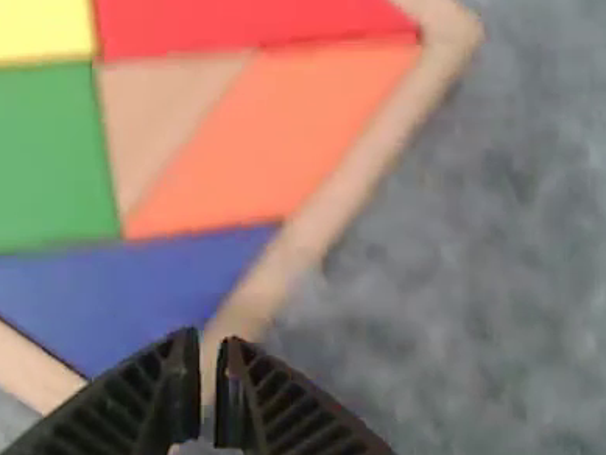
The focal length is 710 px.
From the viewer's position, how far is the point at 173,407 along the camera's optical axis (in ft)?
0.36

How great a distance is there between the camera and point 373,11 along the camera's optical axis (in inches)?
5.95

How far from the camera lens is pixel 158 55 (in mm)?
139

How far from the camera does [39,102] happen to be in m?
0.13

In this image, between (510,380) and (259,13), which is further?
(510,380)

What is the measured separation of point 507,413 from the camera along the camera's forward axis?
0.17 m

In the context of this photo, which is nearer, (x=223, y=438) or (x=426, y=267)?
(x=223, y=438)

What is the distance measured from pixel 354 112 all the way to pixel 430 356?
0.06 metres

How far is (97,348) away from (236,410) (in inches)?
1.47

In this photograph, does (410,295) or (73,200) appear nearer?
(73,200)

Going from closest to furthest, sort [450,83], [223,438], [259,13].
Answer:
1. [223,438]
2. [259,13]
3. [450,83]

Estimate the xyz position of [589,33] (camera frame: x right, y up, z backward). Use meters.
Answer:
(0.067, 0.046, -0.175)

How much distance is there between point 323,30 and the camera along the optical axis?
148mm

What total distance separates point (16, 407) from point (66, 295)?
2.5cm

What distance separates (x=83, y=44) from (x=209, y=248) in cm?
4.7

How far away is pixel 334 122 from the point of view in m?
0.15

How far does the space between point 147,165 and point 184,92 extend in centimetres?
1.7

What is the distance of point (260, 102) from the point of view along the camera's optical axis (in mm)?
145

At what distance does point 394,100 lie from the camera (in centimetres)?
15.2

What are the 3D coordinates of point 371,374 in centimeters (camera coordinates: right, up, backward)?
(1.5, -3.3, -16.0)

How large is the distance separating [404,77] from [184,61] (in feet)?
0.15

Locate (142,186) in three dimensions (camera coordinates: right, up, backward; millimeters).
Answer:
(-32, 8, -138)

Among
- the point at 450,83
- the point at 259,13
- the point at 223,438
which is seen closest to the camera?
the point at 223,438
